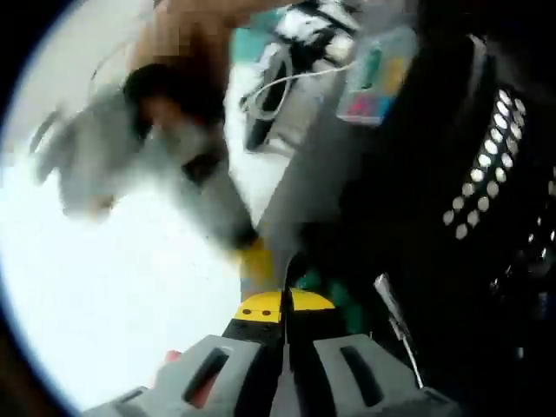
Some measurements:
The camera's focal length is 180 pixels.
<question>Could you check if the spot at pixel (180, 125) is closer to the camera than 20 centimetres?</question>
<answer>yes</answer>
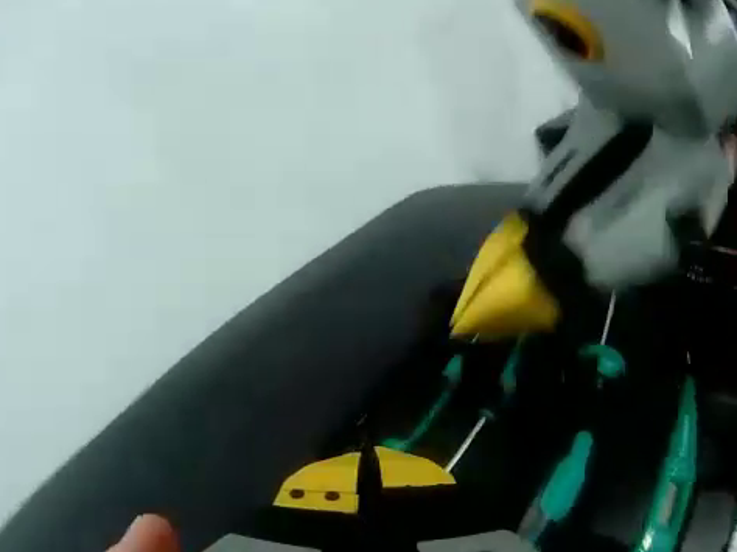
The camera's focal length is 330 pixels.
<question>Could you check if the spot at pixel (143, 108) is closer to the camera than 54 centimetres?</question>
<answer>yes</answer>
